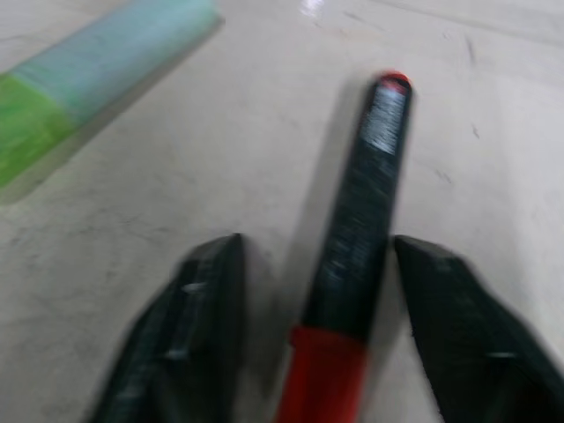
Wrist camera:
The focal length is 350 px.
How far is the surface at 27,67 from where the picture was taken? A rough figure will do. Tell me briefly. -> Roughly 11 cm.
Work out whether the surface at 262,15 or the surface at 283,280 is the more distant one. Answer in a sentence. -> The farther one is the surface at 262,15.
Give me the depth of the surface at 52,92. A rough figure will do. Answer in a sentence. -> The depth is 10 cm.
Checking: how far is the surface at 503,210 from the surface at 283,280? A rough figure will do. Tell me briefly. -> About 8 cm.
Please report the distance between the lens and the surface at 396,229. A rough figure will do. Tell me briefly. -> Approximately 11 cm.
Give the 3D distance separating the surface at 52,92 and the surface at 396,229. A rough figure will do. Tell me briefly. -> ~11 cm
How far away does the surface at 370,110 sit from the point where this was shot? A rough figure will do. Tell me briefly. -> 12 cm.
